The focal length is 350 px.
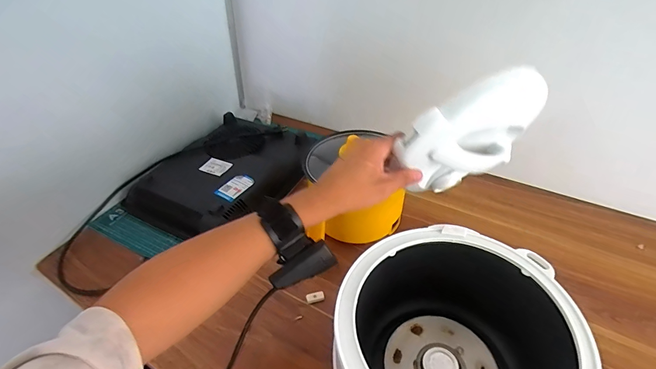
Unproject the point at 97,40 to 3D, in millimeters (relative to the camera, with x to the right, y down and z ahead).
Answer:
(-260, -162, 395)

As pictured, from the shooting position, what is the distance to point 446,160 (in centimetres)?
39.9

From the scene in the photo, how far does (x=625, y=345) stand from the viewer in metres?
0.443

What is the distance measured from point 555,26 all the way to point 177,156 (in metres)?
0.772

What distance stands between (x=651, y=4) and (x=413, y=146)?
2.067ft

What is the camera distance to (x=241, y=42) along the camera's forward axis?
2.692 feet

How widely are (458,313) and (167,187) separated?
0.559m

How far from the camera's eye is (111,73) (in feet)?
1.590

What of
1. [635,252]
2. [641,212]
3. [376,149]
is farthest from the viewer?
[641,212]

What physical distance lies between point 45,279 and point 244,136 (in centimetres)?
45.4

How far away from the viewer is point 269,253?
1.190 ft

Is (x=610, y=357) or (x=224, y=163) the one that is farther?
(x=224, y=163)

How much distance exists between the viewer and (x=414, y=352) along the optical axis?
0.371 m

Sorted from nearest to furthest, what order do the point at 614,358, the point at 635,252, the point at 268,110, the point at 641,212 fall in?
1. the point at 614,358
2. the point at 635,252
3. the point at 641,212
4. the point at 268,110

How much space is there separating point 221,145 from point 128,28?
0.307 metres

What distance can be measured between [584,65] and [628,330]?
1.532 ft

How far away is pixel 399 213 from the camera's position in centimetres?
58.8

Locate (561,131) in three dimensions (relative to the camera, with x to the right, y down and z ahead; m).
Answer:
(0.455, -0.103, 0.685)

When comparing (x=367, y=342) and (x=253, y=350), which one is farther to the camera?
(x=253, y=350)

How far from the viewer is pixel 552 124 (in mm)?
688

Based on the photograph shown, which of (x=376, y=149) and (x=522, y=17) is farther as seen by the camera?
(x=522, y=17)

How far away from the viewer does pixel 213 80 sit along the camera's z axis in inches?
33.62

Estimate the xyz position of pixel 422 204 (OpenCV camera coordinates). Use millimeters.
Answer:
(175, 37, 647)
